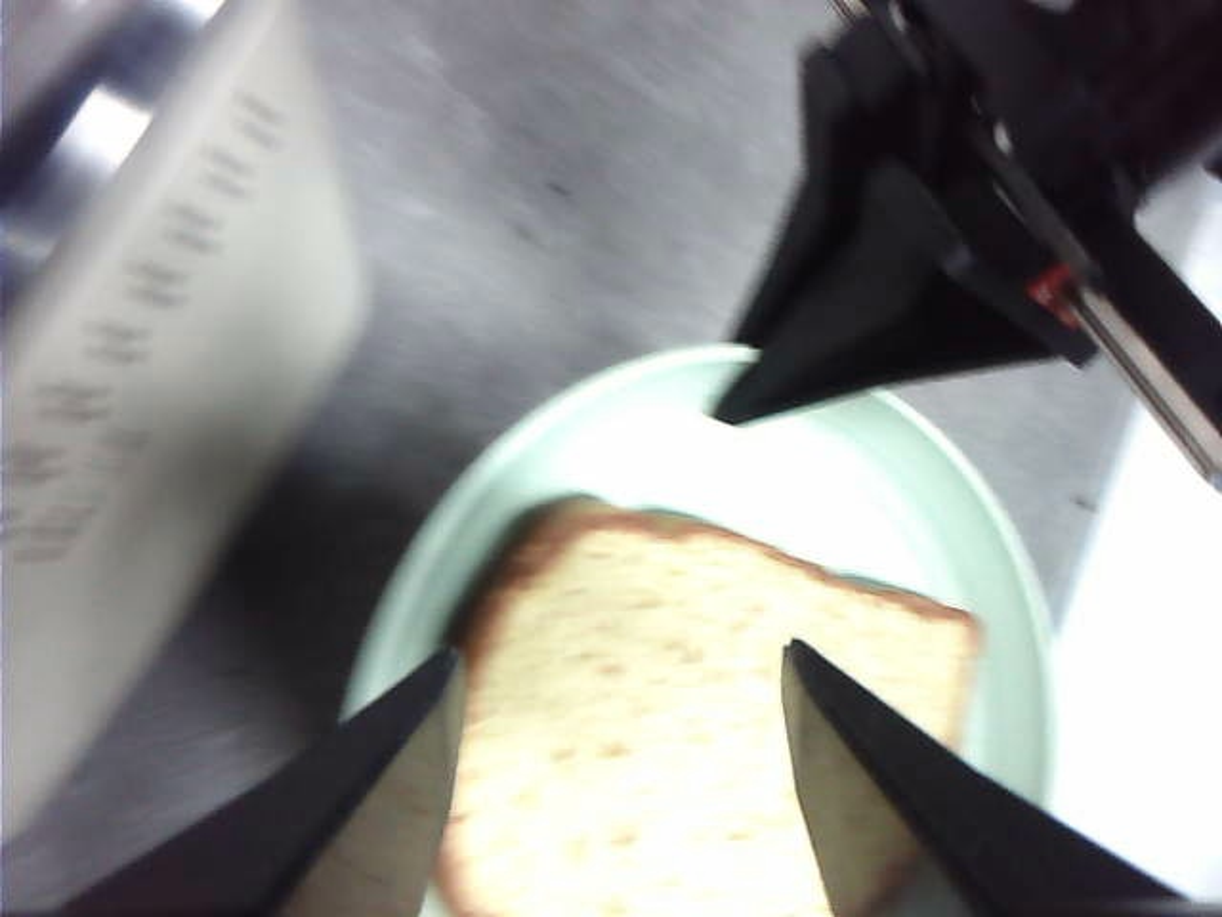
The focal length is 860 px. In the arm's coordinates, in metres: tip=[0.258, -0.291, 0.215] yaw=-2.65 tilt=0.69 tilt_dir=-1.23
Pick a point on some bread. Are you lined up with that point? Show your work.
Bread: at (650, 803)
Where the gripper would land if lowered straight down: (594, 695)
Error right in the picture: about 0.013 m
Error up in the picture: about -0.022 m
Picture right, in the arm's axes = (cos(yaw), sin(yaw)) = (cos(-2.65), sin(-2.65)) = (-0.882, -0.472)
Picture up, in the arm's axes = (-sin(yaw), cos(yaw)) = (0.472, -0.882)
Move = error right * picture right + error up * picture up = 0.013 * (-0.882, -0.472) + (-0.022) * (0.472, -0.882) = (-0.022, 0.013) m
New position = tip + move = (0.258, -0.291) + (-0.022, 0.013) = (0.236, -0.278) m
Distance to move = sqrt((-0.022)^2 + 0.013^2) = 0.026 m
Lined up (within 0.02 m)? 0.026 >= 0.02, so no
